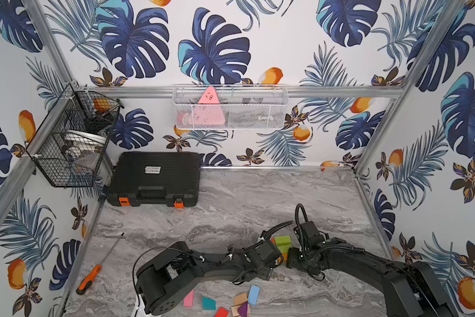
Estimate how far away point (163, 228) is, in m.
1.035
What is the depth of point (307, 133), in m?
1.126
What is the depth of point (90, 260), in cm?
95.5
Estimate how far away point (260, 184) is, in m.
1.188
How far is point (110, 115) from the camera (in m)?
0.956
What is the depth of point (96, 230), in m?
1.028
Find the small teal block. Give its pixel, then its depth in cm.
(209, 303), 85.7 cm
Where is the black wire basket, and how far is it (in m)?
(81, 122), 0.958 m
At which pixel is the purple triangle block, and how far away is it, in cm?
(242, 309), 80.9 cm
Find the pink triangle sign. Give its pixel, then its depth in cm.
(209, 112), 88.2 cm
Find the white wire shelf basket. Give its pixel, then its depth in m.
(265, 106), 0.863 m
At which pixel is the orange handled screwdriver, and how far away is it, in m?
(84, 286), 0.865 m
